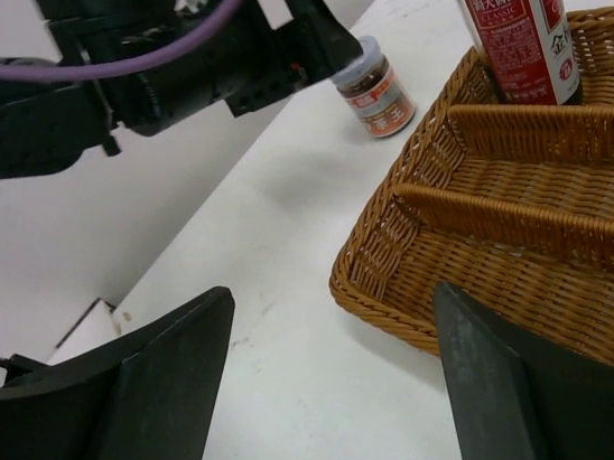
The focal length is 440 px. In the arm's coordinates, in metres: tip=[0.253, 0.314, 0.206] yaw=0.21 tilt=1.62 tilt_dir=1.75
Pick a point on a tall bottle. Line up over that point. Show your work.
Tall bottle: at (510, 2)
Going straight down, the gripper lands at: (502, 444)
Offset right in the picture: about 0.105 m
Offset up in the picture: about 0.208 m
Picture right, in the arm's axes = (cos(yaw), sin(yaw)) = (cos(0.21), sin(0.21)) = (0.978, 0.208)
Picture up, in the arm's axes = (-sin(yaw), cos(yaw)) = (-0.208, 0.978)
Move = offset right * picture right + offset up * picture up = 0.105 * (0.978, 0.208) + 0.208 * (-0.208, 0.978) = (0.059, 0.225) m
Target = tip + move = (0.253, 0.314) + (0.059, 0.225) = (0.312, 0.539) m
Distance to move = sqrt(0.059^2 + 0.225^2) = 0.233 m
Lined up before the move (within 0.02 m)? 0.233 >= 0.02, so no
